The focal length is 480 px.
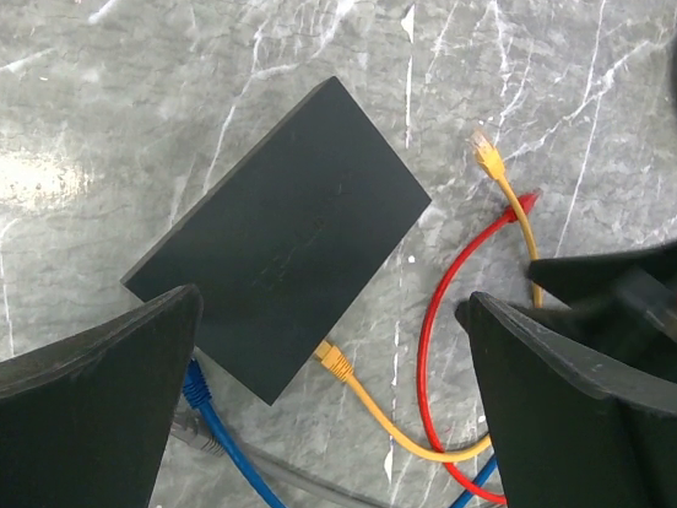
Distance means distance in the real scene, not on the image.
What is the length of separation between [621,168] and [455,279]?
231mm

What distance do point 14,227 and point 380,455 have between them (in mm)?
253

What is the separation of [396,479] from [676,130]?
0.460 m

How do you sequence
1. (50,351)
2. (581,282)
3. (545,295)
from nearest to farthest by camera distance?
(50,351) → (581,282) → (545,295)

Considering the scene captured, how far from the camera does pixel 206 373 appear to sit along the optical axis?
0.267 m

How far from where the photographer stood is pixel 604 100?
43.2 centimetres

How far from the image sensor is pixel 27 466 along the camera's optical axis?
74 millimetres

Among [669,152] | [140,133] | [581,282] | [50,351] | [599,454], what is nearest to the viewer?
[599,454]

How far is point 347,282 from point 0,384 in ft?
0.693

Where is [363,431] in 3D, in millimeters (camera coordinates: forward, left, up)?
(318, -17, -117)

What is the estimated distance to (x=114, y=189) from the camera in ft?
0.792

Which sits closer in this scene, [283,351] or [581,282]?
[283,351]

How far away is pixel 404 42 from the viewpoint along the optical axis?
32.2cm

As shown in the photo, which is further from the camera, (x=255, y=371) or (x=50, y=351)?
(x=255, y=371)

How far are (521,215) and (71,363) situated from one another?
333mm

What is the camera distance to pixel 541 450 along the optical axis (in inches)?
3.58

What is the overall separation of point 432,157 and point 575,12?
0.708 feet

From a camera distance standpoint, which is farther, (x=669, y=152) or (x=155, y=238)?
(x=669, y=152)

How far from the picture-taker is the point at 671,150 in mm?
492

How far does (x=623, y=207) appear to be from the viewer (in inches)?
17.80

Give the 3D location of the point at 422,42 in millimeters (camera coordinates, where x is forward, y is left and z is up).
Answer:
(329, -59, 148)

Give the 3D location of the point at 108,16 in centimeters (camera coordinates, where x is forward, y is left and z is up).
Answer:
(23.6, 11.4, 11.8)

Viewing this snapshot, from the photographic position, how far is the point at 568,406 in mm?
79
